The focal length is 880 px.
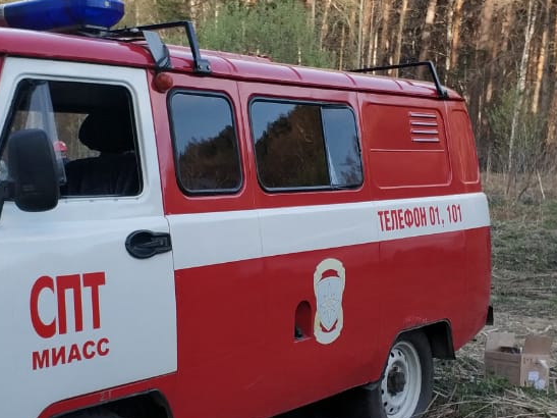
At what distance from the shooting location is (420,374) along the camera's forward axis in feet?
19.4

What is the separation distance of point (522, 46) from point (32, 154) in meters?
30.6

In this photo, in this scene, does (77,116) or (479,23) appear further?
(479,23)

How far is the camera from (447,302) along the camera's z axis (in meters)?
5.93

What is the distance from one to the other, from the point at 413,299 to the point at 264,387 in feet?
5.09

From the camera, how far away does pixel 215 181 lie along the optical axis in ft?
13.8

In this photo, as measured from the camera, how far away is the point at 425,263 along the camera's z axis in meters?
5.65

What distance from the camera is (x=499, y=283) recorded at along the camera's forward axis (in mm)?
11446

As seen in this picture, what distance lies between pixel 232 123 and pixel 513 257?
9667mm

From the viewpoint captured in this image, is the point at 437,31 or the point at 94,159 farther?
the point at 437,31

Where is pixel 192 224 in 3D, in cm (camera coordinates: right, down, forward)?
(-38, 7, 399)

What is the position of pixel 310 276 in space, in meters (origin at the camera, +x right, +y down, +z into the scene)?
(0.17, 0.36, 4.66)

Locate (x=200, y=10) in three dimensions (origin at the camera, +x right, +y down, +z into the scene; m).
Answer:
(-2.47, -6.27, 28.32)

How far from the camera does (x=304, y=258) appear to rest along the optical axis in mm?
4621

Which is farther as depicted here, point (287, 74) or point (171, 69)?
point (287, 74)

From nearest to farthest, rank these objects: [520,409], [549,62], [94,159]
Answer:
1. [94,159]
2. [520,409]
3. [549,62]

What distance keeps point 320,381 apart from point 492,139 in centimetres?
1956

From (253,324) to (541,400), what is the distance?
2795 millimetres

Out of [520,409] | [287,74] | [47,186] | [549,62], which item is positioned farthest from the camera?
[549,62]

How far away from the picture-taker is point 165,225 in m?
3.85

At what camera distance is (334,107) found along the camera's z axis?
16.9ft

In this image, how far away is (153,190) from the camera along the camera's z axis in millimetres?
3869

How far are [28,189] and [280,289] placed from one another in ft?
5.39
